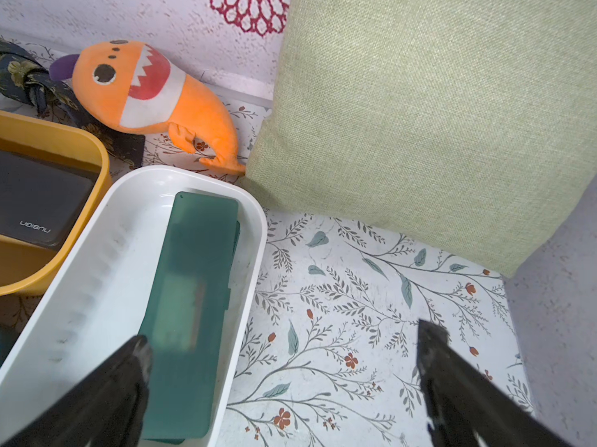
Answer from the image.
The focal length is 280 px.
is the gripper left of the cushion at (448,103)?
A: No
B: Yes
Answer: B
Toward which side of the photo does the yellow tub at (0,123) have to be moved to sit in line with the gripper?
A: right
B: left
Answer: A
